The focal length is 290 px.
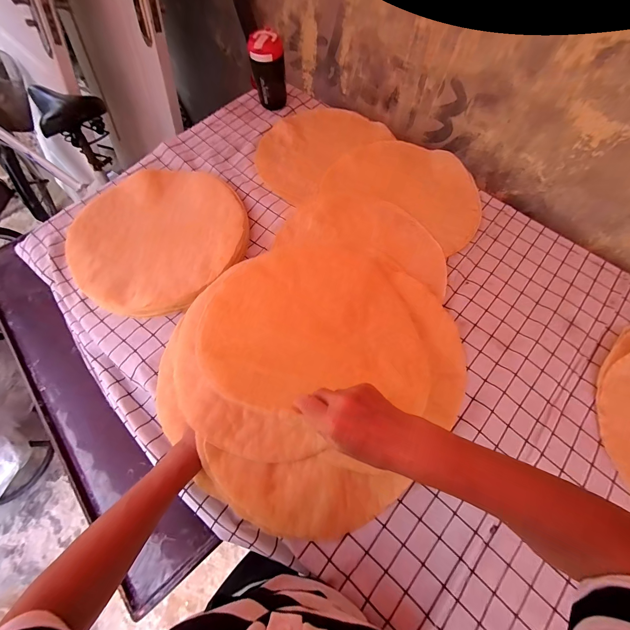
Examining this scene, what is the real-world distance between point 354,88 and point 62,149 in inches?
50.62

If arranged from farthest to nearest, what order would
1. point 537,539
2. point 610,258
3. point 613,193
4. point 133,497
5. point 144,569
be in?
point 610,258, point 613,193, point 144,569, point 133,497, point 537,539

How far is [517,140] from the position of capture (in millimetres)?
664

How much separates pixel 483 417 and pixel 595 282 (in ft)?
1.273

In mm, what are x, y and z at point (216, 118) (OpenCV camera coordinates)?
(-272, -541, 792)

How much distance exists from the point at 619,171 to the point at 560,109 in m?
0.173

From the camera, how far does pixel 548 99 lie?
57.7 cm

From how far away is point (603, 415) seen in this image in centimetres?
49.0

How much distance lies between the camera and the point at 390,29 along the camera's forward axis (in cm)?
69.5

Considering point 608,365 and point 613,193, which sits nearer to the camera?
point 608,365

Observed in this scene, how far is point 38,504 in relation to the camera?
1118 millimetres

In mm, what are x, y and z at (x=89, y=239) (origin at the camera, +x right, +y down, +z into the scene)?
(-466, -155, 594)

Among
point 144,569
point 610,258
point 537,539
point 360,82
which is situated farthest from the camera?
point 360,82

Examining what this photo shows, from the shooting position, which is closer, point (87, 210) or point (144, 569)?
point (144, 569)

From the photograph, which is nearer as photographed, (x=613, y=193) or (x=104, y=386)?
(x=104, y=386)

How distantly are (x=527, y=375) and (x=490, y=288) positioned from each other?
0.178 metres

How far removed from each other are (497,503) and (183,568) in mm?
471

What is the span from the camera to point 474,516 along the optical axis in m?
0.429

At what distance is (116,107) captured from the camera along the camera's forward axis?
1.355 meters

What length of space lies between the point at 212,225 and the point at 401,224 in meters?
0.412

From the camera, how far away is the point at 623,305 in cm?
57.1

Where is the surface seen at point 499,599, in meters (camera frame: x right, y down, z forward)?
(0.254, 0.392, 0.397)

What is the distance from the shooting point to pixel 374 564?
1.346 feet
